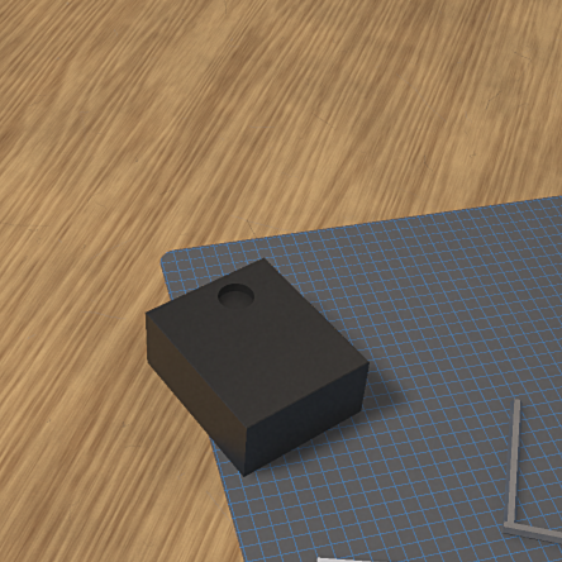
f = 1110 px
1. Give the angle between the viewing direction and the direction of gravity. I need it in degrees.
about 45 degrees
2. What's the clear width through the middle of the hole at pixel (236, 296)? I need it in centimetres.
about 2 centimeters
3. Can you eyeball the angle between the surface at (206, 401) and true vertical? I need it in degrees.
about 0 degrees
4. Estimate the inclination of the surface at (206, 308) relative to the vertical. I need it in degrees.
about 90 degrees
